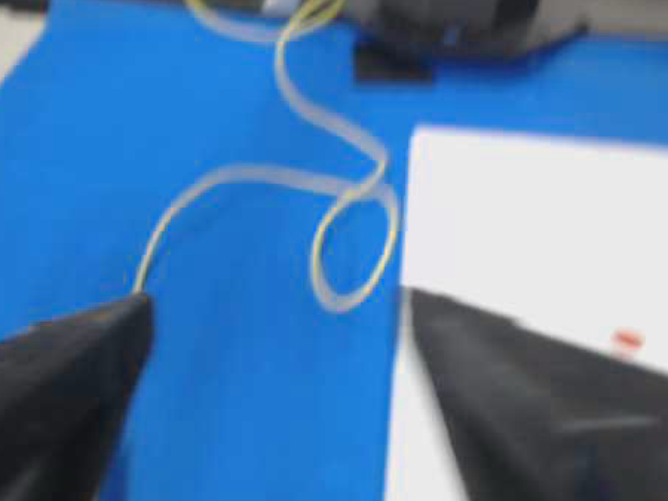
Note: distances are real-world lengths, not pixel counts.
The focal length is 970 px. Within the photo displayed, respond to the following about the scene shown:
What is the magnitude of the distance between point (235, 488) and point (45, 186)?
0.255 m

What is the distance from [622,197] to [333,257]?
183 mm

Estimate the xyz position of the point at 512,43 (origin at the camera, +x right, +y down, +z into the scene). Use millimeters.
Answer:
(124, -143, 679)

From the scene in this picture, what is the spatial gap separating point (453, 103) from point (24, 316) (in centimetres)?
32.5

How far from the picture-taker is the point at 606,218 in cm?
57.3

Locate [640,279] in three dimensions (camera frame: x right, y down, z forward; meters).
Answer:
(0.165, 0.016, 0.528)

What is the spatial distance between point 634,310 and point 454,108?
8.32 inches

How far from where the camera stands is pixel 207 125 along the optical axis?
0.637 metres

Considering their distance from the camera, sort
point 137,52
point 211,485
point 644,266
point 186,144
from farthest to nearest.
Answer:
point 137,52 → point 186,144 → point 644,266 → point 211,485

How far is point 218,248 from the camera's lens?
0.546 meters

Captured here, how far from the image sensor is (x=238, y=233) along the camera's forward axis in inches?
21.89

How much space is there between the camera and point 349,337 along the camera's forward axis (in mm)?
498

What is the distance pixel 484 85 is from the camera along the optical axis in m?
0.685

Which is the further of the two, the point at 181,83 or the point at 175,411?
the point at 181,83

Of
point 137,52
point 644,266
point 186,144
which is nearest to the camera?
point 644,266

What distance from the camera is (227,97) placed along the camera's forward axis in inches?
26.21

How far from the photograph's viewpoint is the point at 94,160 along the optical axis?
23.84 inches

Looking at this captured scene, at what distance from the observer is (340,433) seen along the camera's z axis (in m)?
0.449

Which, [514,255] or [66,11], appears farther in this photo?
[66,11]

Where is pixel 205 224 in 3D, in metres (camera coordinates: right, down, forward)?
(-0.075, -0.015, 0.561)

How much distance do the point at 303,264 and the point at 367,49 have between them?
0.239m

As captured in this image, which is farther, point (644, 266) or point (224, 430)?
point (644, 266)

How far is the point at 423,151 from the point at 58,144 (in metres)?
0.235
